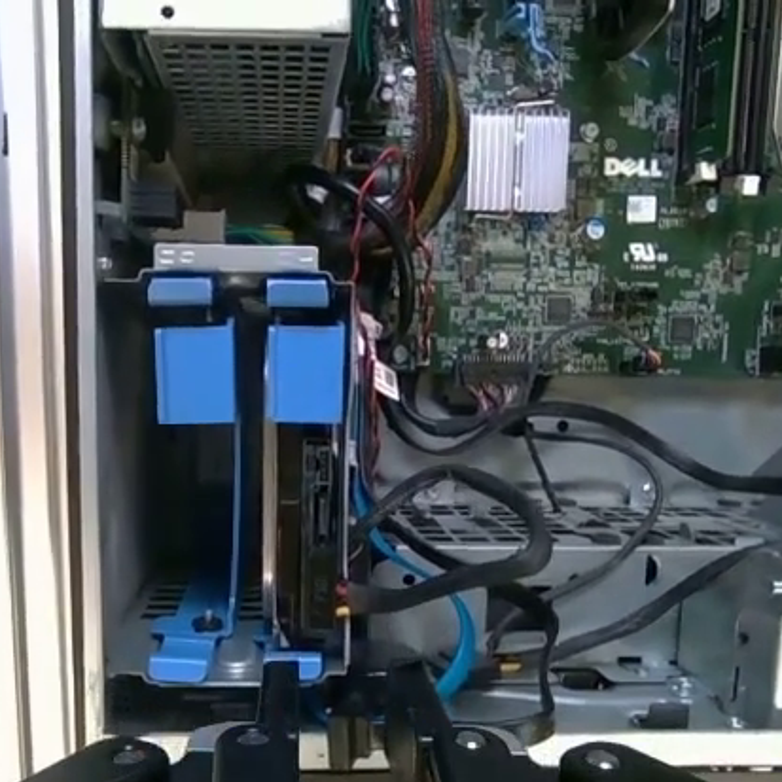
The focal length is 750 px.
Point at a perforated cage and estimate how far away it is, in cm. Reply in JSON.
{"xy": [254, 93], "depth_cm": 22.5}
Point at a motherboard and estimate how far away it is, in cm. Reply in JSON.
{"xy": [729, 273], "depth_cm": 33.8}
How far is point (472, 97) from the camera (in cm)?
32.3
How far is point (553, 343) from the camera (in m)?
0.333
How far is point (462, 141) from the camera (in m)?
0.267
